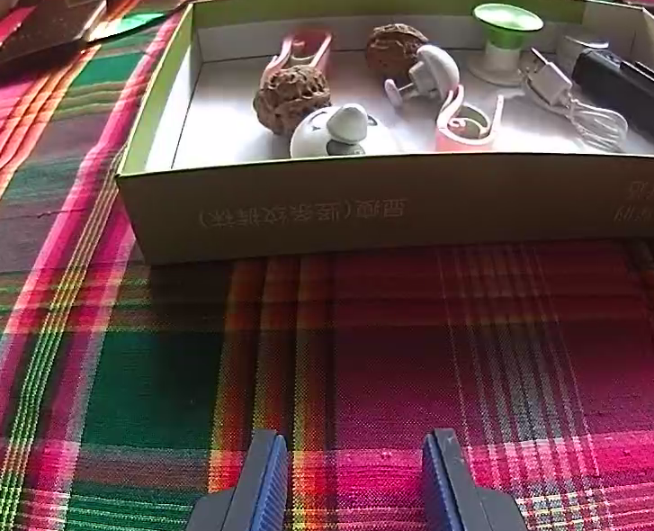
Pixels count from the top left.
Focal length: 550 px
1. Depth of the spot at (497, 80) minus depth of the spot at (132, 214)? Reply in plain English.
Relative to the camera, the spot at (497, 80) is deeper than the spot at (132, 214) by 8.9 centimetres.
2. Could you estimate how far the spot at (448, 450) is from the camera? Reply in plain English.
From where the picture was taken, the spot at (448, 450) is about 10.4 centimetres away.
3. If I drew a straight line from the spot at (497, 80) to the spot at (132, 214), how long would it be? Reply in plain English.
The vector from the spot at (497, 80) to the spot at (132, 214) has a length of 17.8 centimetres.
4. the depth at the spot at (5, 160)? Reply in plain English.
In camera coordinates, the spot at (5, 160) has a depth of 23.1 centimetres.
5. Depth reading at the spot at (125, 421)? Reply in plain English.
From the viewpoint of this photo, the spot at (125, 421) is 13.5 centimetres away.
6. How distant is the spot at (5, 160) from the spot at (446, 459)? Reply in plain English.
Measured point to point, the spot at (446, 459) and the spot at (5, 160) are 23.7 centimetres apart.
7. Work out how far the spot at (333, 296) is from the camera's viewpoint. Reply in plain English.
From the lens, the spot at (333, 296) is about 16.1 centimetres away.
